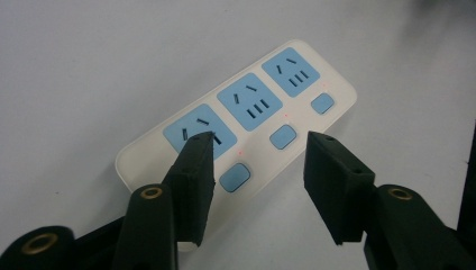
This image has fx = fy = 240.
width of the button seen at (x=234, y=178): 0.4 inches.
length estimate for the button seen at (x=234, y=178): 0.7 inches.
